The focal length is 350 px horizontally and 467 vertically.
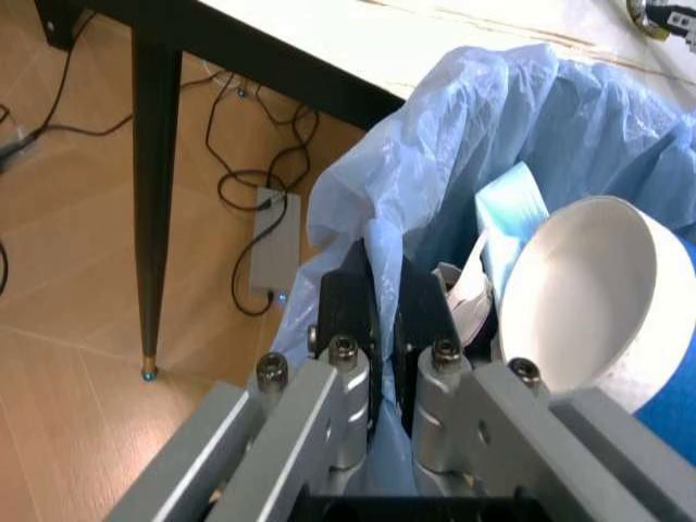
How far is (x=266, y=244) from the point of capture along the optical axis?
100.6cm

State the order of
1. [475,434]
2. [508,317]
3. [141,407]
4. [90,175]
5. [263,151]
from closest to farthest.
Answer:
[475,434] → [508,317] → [141,407] → [90,175] → [263,151]

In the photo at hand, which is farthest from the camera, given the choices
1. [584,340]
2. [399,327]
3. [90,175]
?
[90,175]

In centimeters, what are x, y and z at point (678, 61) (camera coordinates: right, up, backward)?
(43.5, 20.5, -45.9)

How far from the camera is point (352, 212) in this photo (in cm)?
13.9

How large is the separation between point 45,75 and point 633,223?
1.385 meters

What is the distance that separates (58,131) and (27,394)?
54.9 cm

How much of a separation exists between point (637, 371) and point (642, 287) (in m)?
0.021

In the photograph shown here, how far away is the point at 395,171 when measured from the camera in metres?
0.124

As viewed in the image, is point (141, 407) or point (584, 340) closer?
point (584, 340)

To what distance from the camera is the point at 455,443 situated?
0.294ft

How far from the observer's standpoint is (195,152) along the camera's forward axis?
108.0 centimetres

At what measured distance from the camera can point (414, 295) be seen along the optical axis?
0.111 meters

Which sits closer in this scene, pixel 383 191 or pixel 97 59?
pixel 383 191

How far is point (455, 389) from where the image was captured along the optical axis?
0.088m

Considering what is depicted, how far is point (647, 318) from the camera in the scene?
0.114m

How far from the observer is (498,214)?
0.542 ft

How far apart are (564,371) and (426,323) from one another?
0.208ft

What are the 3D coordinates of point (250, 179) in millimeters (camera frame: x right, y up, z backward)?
(-300, 209, -1106)

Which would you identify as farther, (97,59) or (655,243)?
(97,59)

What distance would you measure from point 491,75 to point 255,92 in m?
1.228

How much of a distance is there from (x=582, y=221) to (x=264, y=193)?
99.1 cm

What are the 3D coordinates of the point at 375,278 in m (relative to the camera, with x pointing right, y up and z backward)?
(0.009, -0.002, -0.111)
